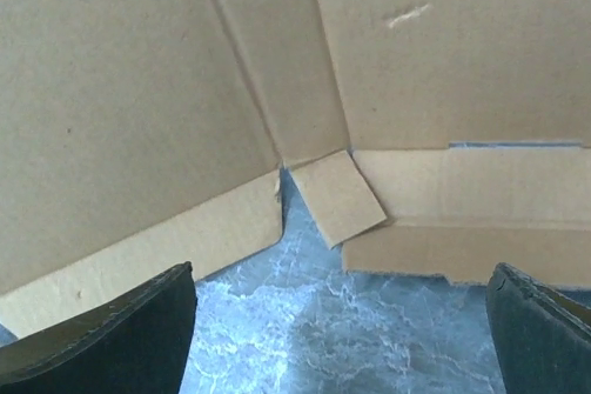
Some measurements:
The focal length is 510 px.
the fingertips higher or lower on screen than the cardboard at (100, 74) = lower
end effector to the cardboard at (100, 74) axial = 5.7 cm
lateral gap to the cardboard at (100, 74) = left 7.7 cm
